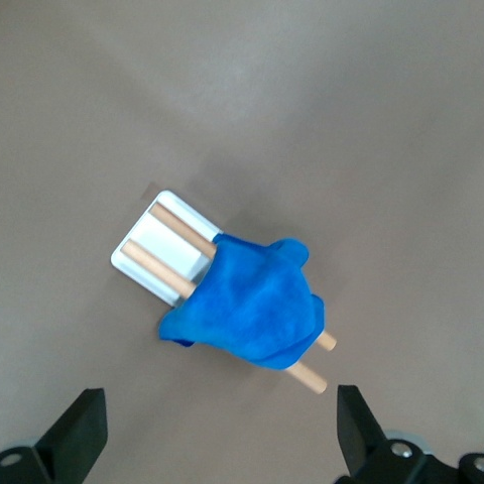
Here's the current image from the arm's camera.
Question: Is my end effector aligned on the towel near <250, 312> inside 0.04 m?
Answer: yep

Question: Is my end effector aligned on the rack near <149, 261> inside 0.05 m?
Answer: nope

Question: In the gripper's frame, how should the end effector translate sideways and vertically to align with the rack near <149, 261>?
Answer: 7.2 cm left / 3.5 cm up

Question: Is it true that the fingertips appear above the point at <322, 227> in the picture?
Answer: nope

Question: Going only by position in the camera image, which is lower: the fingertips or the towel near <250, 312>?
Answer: the fingertips

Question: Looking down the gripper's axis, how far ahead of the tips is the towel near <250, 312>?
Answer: 18.6 cm

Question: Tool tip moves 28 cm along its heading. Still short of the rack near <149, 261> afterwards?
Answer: nope

